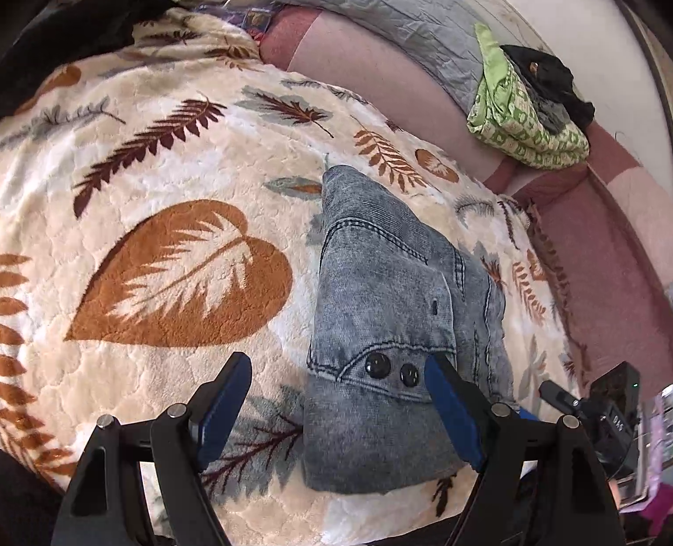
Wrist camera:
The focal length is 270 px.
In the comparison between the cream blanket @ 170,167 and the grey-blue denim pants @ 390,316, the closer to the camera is the grey-blue denim pants.
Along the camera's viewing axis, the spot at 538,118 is 47 centimeters out.
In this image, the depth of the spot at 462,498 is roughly 17 centimeters.
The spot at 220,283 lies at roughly 16 centimeters from the camera.
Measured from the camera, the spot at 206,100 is 26 centimeters away.
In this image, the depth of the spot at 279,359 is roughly 16 centimeters.
